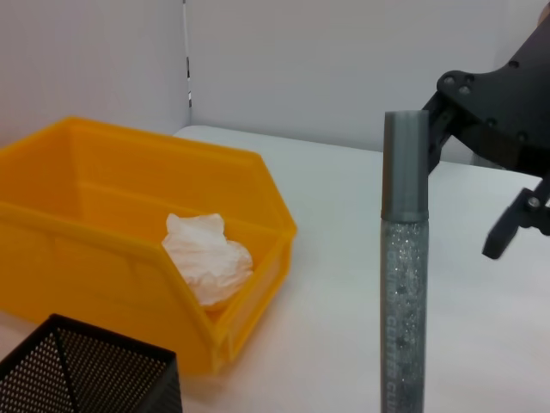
<question>Need depth of the spot at 317,213 from the camera. I need it in mm. No need to be exact.</question>
<answer>566 millimetres</answer>
<question>From the camera's viewpoint, is the spot at 256,346 closer in than the spot at 393,40? (yes/no)</question>
<answer>Yes</answer>
<question>I'd like to know which is nearer the camera: the spot at 221,98 or the spot at 339,327.</question>
<answer>The spot at 339,327</answer>
<question>Range to the spot at 207,49? I need it in mm. No need to be exact.</question>
<answer>731 millimetres</answer>
<question>Estimate the camera's range to the spot at 302,33. I need it in mm. No need to be exact.</question>
<answer>681 millimetres</answer>
<question>Determine the distance from the spot at 207,49 to the spot at 317,213. I need it in mm. No need to be exact.</question>
<answer>312 millimetres</answer>
